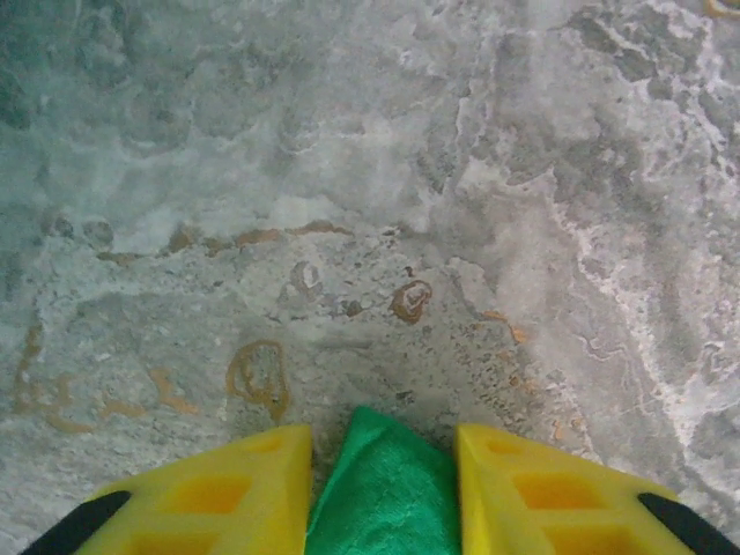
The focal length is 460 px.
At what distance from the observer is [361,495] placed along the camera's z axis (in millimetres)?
83

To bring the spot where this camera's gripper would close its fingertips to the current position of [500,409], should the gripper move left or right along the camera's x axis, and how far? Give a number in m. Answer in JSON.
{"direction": "right", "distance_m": 0.024}

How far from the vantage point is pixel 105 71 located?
0.270 feet

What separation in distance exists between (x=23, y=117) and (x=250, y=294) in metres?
0.05

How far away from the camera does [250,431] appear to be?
0.09 m

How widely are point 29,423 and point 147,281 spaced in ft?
0.13

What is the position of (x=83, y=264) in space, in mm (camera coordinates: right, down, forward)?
(-57, -3, 88)

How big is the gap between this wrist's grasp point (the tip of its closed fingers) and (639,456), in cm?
5.4

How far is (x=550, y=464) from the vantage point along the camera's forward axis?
0.07 m

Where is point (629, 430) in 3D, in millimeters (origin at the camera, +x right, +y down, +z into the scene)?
(52, 31, 93)

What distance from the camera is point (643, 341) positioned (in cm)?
9.0

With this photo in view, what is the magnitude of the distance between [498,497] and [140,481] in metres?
0.05

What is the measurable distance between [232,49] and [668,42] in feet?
0.26

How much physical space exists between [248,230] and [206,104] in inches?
0.95

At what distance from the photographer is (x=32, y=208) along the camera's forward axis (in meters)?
0.09

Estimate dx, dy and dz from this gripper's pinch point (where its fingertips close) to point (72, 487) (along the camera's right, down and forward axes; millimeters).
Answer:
(-66, 10, 3)

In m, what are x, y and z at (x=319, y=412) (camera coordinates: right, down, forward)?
(-0.011, 0.027, 0.092)

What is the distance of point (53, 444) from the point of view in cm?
9.4

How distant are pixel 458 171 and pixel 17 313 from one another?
9.1 cm

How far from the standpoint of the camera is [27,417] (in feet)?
0.31

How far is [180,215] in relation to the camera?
3.40 inches
